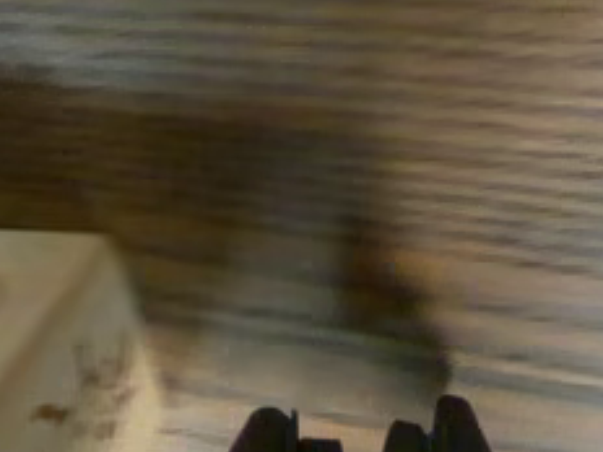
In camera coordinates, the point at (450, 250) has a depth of 9 centimeters.
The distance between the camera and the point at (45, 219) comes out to 10 centimeters.
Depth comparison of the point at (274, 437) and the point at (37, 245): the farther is the point at (37, 245).
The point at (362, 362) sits 10 centimeters from the camera.
